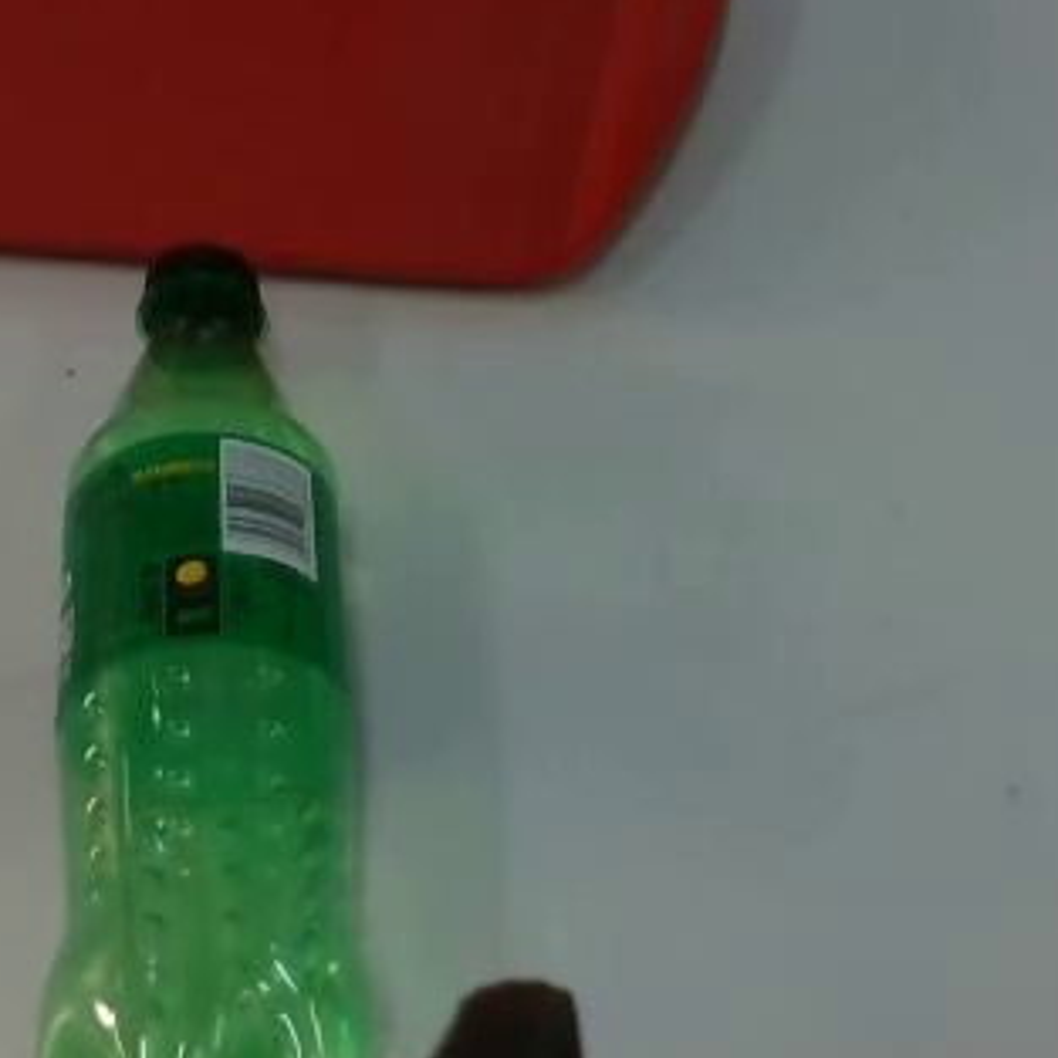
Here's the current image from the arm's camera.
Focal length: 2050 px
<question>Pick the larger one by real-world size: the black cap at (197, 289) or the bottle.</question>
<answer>bottle</answer>
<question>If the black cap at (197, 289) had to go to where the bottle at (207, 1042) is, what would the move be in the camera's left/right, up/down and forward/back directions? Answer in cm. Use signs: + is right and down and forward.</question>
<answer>[3.2, 15.8, -13.0]</answer>
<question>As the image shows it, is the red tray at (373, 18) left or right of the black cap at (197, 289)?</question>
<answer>right</answer>
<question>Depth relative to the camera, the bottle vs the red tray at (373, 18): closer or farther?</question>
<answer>closer</answer>
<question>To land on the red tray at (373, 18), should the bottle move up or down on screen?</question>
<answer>up</answer>
